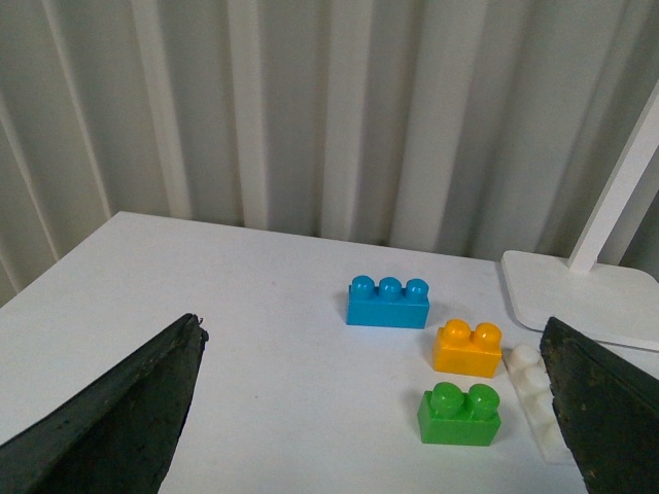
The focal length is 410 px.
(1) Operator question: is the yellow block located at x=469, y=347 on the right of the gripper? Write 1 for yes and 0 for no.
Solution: 1
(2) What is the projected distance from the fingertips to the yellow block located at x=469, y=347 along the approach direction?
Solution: 9.7 inches
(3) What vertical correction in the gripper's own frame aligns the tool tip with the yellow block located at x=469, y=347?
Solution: 9.3 inches down
